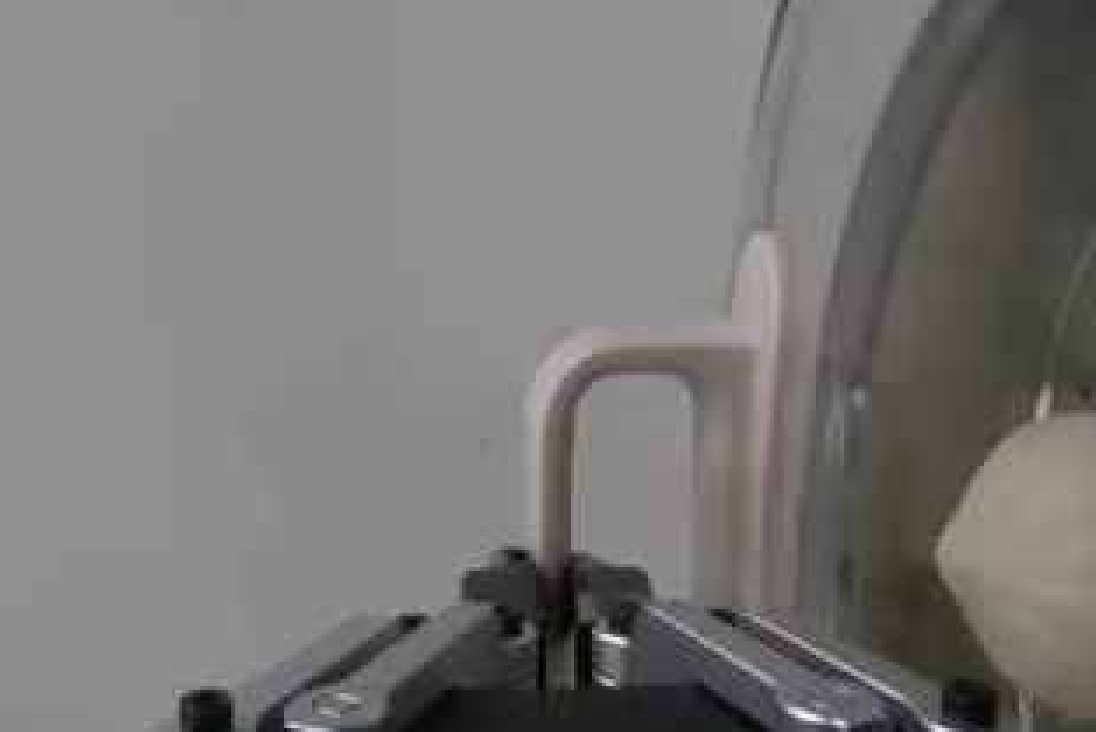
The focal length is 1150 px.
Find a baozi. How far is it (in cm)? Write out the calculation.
Pixel: (1076, 541)
Opposite edges: (1074, 415), (1074, 716)
Span in pixels = 716 − 415 = 301 px
Real span ≈ 7.4 cm
Distance from the camera = focal length × real span ÷ span in pixels = 1150 × 7.4 ÷ 301 = 28.3 cm
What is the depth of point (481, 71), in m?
0.55
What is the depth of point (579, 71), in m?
0.55
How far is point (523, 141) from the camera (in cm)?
55.5
